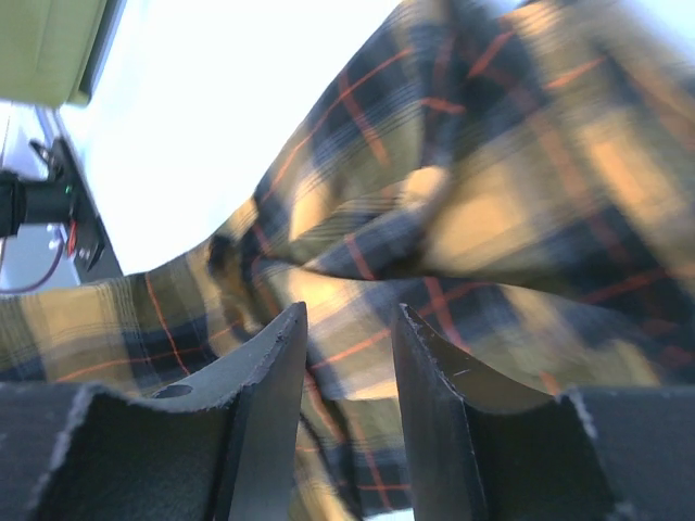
**Question:** i need the depth for the surface at column 306, row 420
**Answer:** 12.0 inches

**Question:** Depth reading at the surface at column 237, row 180?
**Answer:** 14.8 inches

**Question:** How far away does the surface at column 668, row 210 sit from the point where this was shot?
**Answer:** 7.1 inches

